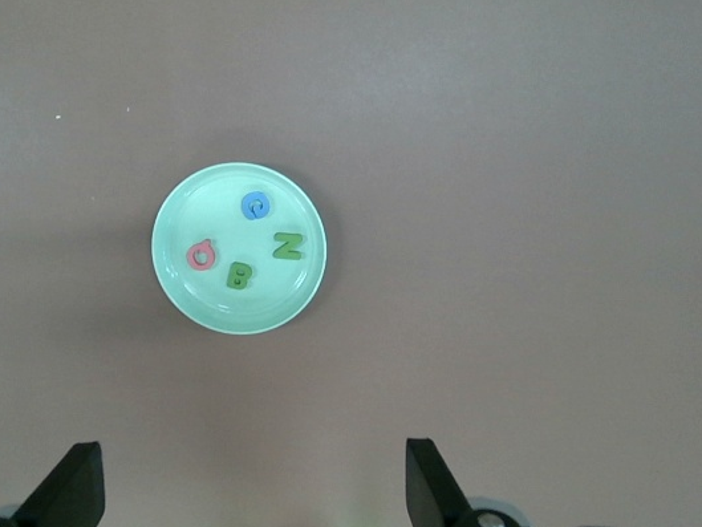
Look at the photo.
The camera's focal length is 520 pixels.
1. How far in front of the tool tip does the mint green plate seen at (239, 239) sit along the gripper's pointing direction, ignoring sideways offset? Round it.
It's 17 inches.
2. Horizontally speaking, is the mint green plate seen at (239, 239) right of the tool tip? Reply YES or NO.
NO
